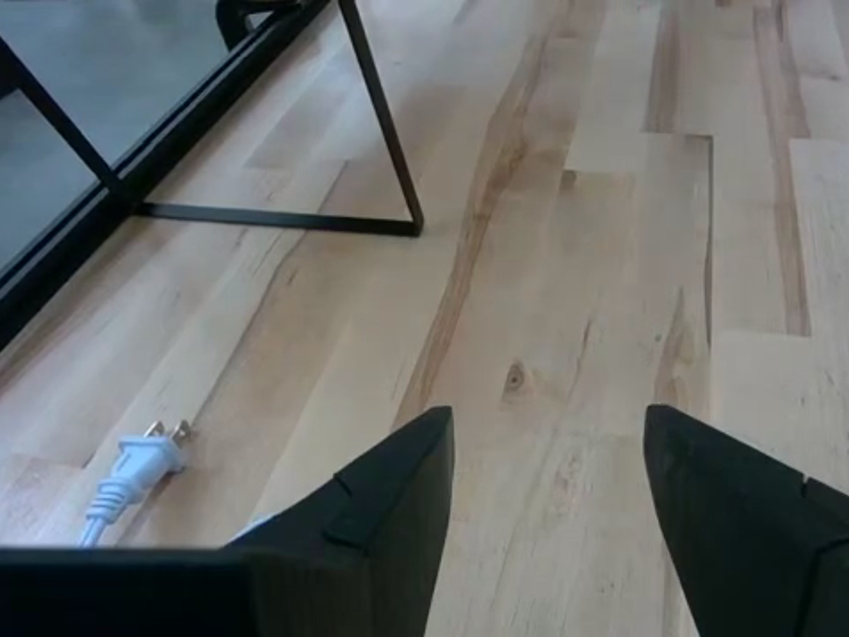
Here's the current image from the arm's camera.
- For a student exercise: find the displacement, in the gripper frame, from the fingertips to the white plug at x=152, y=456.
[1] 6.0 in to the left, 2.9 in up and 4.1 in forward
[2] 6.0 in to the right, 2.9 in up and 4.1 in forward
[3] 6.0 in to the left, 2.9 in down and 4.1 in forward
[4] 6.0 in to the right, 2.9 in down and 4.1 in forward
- 3
